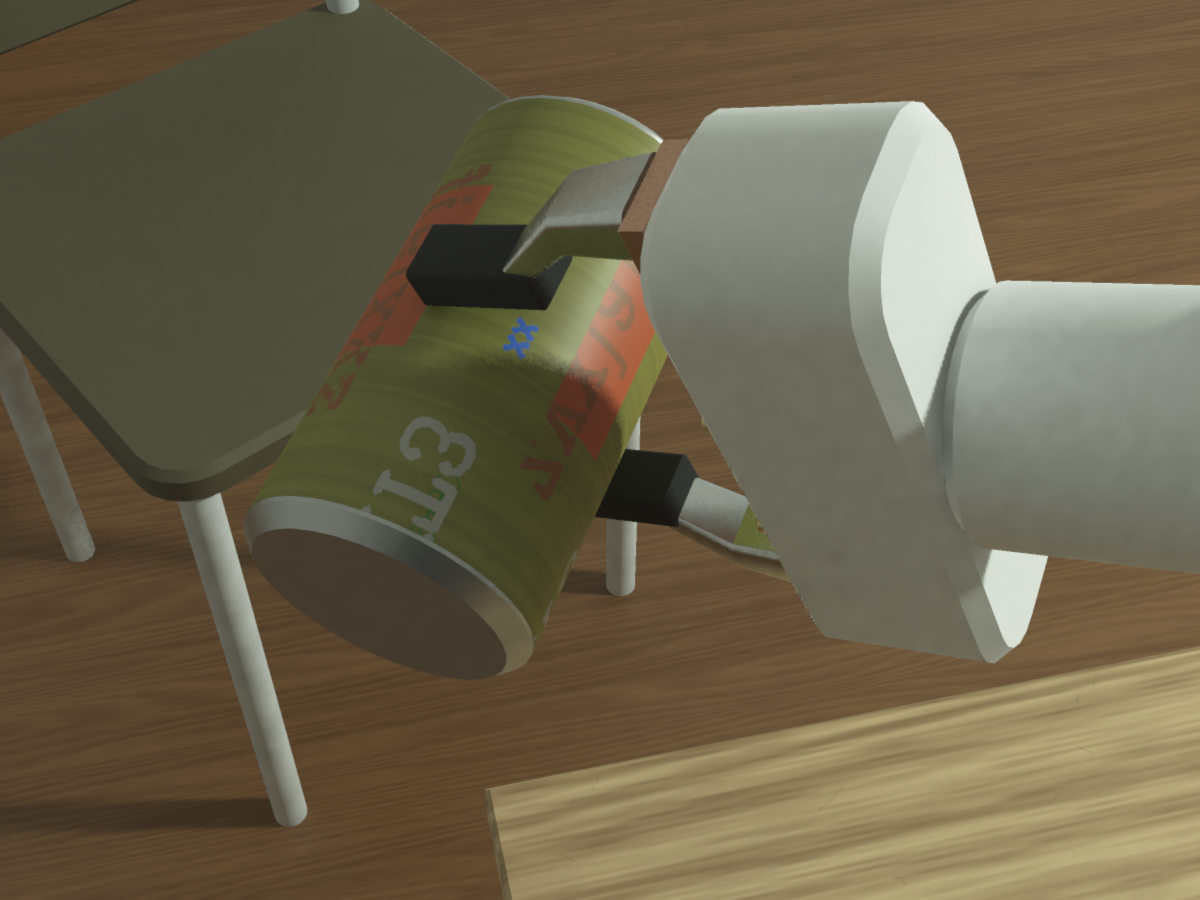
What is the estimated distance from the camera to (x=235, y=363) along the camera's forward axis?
104.9 cm

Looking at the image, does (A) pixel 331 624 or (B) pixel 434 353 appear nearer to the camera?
(B) pixel 434 353

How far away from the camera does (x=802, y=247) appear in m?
0.243

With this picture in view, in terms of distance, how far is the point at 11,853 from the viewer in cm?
130.4

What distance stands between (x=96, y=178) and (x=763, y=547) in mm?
965

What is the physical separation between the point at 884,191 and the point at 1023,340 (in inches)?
1.61

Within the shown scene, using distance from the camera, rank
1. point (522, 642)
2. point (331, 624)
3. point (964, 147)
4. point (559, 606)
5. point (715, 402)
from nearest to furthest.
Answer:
1. point (715, 402)
2. point (522, 642)
3. point (331, 624)
4. point (559, 606)
5. point (964, 147)

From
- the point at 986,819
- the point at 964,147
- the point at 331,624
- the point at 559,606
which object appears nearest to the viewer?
the point at 331,624

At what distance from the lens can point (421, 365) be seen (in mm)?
310

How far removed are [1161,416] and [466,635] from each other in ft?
0.463

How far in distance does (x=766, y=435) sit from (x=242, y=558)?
4.285ft

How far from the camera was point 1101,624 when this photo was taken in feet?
4.819

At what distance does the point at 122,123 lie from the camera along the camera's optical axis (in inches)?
48.57

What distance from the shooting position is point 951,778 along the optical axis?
0.632 m

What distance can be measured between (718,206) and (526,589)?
3.63 inches

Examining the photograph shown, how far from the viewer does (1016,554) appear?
0.315 metres

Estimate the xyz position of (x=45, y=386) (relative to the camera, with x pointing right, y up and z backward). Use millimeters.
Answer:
(-607, 69, -1679)

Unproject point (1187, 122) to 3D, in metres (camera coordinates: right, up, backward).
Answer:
(0.770, 0.429, -2.012)

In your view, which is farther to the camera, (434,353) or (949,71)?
(949,71)

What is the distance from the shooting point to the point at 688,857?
1.994 ft

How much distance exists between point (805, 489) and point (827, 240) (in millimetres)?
61

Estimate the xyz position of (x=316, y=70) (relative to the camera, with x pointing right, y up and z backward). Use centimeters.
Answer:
(-23.7, 31.8, -128.5)
